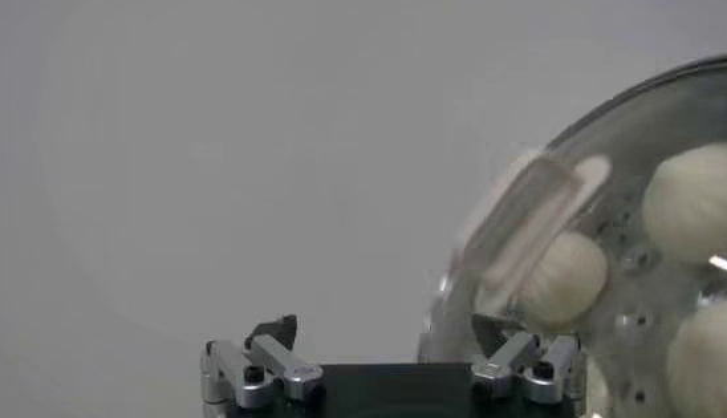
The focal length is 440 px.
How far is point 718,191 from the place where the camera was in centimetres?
24.3

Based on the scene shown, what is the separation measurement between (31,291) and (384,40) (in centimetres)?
56.4

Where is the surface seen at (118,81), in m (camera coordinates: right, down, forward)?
(-0.302, -0.156, 0.536)

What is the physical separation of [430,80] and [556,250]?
30.0 centimetres

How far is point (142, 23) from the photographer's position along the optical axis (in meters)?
0.528

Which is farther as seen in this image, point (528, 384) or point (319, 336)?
point (319, 336)

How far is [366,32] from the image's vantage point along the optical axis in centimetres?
54.4

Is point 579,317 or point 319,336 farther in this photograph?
point 319,336

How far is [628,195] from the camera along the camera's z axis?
34.7 centimetres

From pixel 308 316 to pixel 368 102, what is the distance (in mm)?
297

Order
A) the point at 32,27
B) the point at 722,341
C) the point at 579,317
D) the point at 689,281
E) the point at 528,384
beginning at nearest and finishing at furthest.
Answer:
the point at 528,384
the point at 722,341
the point at 689,281
the point at 579,317
the point at 32,27

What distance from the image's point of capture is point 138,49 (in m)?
0.532

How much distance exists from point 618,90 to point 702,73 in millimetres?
350

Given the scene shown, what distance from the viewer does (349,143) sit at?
22.21 inches

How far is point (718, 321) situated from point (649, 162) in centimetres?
17.0

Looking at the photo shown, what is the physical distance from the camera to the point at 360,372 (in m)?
0.171

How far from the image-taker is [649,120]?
0.315 meters

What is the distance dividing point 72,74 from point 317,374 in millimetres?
555

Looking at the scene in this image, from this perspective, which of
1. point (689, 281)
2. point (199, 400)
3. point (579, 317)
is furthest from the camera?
point (199, 400)

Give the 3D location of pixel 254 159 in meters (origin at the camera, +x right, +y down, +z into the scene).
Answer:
(-0.140, -0.062, 0.558)

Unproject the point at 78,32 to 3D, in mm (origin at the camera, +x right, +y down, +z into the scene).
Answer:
(-344, -213, 525)

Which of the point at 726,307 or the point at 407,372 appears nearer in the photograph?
the point at 407,372

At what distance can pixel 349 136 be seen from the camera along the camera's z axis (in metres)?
0.562
